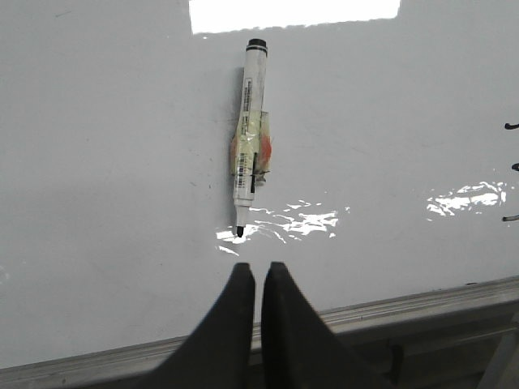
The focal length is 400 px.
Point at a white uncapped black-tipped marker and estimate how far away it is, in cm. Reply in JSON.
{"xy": [249, 138], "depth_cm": 26.8}
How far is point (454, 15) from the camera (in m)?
0.325
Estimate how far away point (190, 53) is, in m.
0.289
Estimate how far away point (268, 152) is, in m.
0.285
